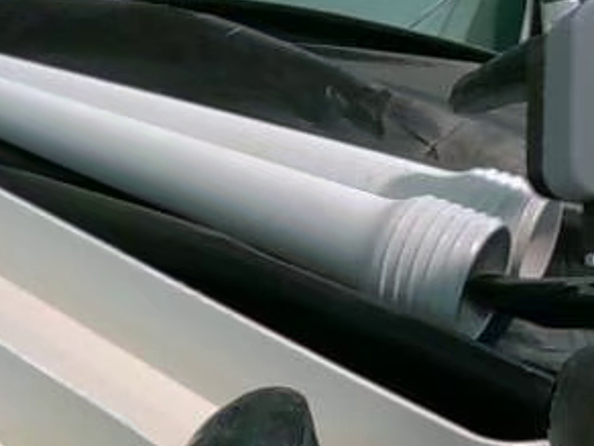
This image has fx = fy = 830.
Operator: depth from camera for point (27, 239)
Answer in a sentence.
Robot: Its depth is about 301 millimetres.
Operator: Tell me which of point (198, 438) and point (460, 359) is more distant from the lens. Answer in a sentence.
Robot: Point (460, 359) is deeper.
Operator: how far past point (137, 385) is point (214, 190), depth-wise
Answer in a sentence.
Robot: Depth difference is 86 millimetres.
Operator: Please report the distance between the lens and point (239, 418). Tell me briefly.
Robot: 85 millimetres.
Operator: How far into the scene is point (527, 347), counting from the camera? Tell me briefly.
Robot: 280 millimetres.
Operator: What's the length of the vector from point (239, 418) to point (137, 385)? Tell me briefly.
Robot: Around 174 millimetres, point to point.
Operator: From point (214, 190), how far is point (198, 438)? Tell me briefly.
Robot: Just about 258 millimetres.
